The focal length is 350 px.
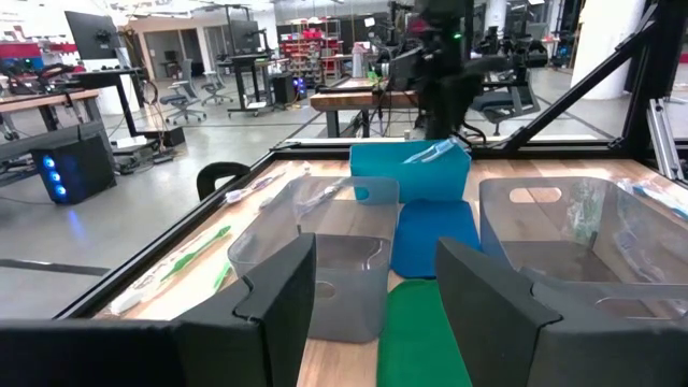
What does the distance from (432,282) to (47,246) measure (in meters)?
2.849

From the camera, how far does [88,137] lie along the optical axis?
3.049m

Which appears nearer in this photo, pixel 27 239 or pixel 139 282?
pixel 139 282

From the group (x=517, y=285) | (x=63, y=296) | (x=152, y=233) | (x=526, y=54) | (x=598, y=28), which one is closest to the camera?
(x=517, y=285)

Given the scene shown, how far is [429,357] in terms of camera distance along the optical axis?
0.283 metres

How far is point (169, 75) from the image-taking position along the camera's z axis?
15.517 ft

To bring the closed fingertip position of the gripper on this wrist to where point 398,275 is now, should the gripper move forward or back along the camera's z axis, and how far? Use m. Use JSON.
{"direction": "forward", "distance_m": 0.276}

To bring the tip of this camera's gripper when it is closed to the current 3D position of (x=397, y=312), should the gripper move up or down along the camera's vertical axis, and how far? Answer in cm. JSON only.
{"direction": "down", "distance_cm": 9.1}

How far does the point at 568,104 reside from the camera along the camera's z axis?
660 millimetres

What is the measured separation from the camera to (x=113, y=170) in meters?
3.297

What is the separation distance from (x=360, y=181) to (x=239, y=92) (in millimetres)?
4856

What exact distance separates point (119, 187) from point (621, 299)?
376.0 cm

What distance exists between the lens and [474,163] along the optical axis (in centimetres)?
70.4

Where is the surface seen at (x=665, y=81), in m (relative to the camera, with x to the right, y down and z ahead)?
(0.568, -0.207, 0.614)

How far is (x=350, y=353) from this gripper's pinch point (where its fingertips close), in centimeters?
21.7

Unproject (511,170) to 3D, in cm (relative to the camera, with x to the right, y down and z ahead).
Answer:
(31.2, -5.2, 66.0)

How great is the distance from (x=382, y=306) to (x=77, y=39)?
149.64 inches

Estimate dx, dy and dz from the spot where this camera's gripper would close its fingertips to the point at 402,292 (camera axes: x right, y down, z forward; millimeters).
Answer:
(47, 78, 247)

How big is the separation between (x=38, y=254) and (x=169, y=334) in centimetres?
295.8

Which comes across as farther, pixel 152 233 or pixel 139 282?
pixel 152 233

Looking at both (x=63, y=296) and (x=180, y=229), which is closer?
(x=180, y=229)

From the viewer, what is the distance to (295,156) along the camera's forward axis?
80.9 cm

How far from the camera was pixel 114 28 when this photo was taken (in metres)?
3.314

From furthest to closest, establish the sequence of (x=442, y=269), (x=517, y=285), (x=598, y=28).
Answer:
(x=598, y=28) > (x=442, y=269) > (x=517, y=285)

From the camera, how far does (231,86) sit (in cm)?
516.7

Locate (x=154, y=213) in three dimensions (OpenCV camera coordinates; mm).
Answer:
(-1478, 122, 2662)

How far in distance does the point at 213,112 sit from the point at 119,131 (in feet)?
4.879
